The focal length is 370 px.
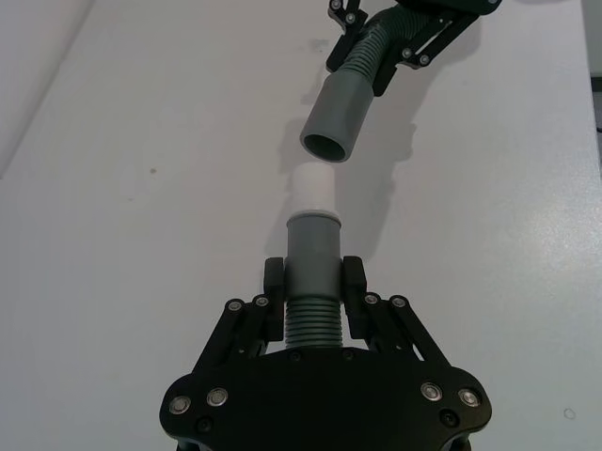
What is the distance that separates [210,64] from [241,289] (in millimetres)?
254

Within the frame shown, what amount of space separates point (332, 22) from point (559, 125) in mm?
234

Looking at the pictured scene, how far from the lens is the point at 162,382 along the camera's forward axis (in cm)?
26.5

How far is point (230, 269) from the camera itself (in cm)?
28.9

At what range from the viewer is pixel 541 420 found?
210mm

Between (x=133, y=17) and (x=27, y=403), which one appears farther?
(x=133, y=17)

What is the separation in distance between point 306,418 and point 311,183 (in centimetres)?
10.9

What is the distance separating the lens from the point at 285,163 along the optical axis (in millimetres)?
320

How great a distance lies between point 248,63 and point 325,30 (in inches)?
3.38

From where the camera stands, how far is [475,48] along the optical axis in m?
0.328

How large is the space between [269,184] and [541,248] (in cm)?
20.7

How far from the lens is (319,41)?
37.2cm

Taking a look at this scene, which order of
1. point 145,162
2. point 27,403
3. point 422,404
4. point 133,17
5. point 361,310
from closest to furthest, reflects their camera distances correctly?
point 422,404 < point 361,310 < point 27,403 < point 145,162 < point 133,17

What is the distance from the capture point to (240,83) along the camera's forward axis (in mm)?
372

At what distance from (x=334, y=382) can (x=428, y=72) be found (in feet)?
1.015

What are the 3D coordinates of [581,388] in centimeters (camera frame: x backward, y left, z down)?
(-21.4, -16.4, 9.4)

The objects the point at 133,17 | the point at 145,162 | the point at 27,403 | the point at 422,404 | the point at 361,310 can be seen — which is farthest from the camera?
the point at 133,17

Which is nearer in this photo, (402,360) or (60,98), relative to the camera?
(402,360)

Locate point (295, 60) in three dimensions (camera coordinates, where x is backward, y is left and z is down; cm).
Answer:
(-36.8, 0.4, -16.6)

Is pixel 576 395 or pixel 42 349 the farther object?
pixel 42 349

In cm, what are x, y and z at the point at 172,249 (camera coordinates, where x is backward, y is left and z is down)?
(-30.9, 10.6, 1.9)

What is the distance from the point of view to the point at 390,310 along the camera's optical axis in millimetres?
144

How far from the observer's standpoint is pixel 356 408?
0.091 meters
